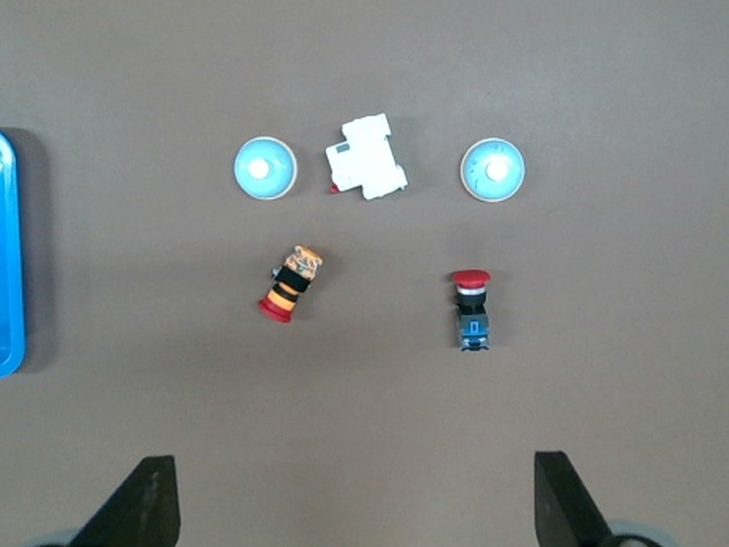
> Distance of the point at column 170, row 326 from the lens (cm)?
67.0 cm
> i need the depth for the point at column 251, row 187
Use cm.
60.1 cm
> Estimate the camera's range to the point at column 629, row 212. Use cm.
61.5 cm
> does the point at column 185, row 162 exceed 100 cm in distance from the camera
No
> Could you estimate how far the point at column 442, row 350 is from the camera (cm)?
65.4 cm
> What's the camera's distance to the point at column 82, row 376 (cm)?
68.7 cm
